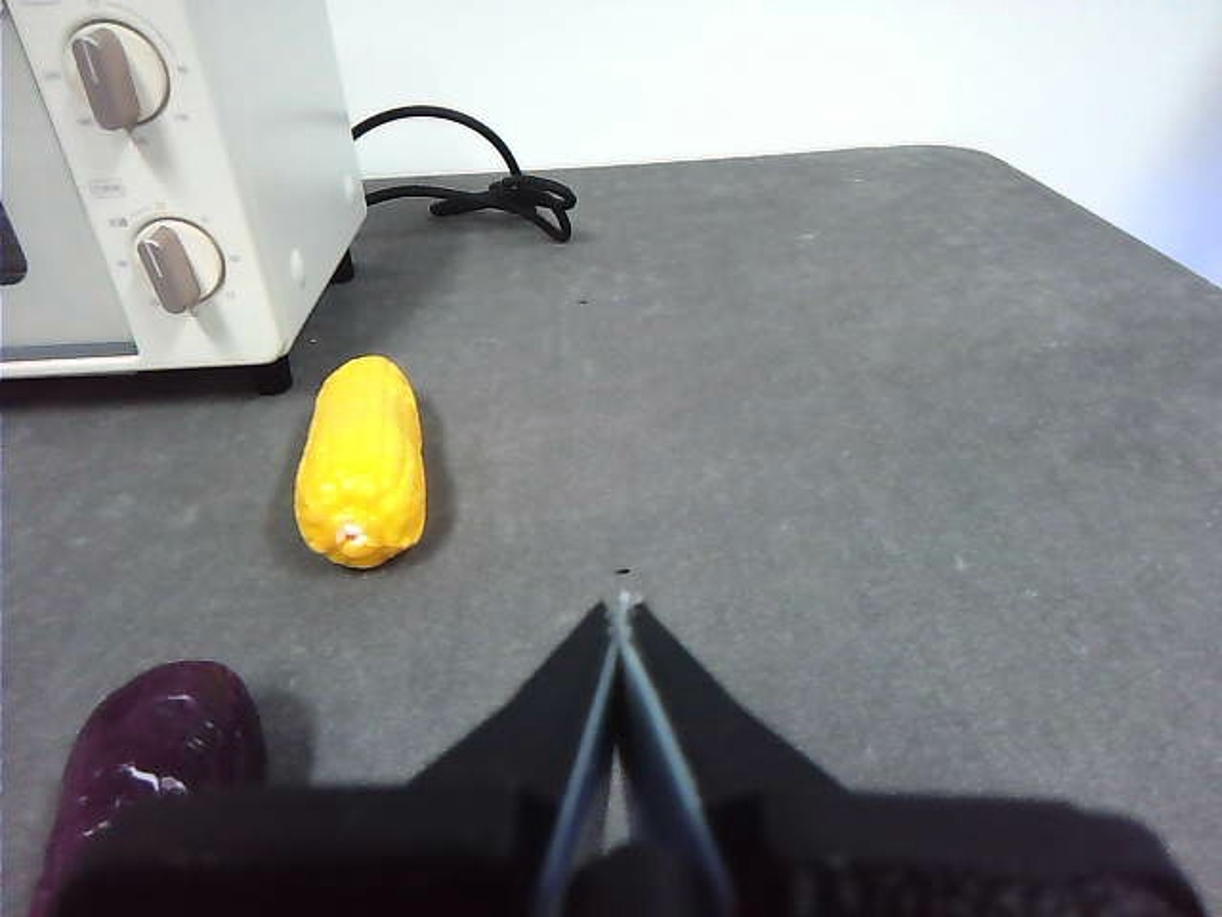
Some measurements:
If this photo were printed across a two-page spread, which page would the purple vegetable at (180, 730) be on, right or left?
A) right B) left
B
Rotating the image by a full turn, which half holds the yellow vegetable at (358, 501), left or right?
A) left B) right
A
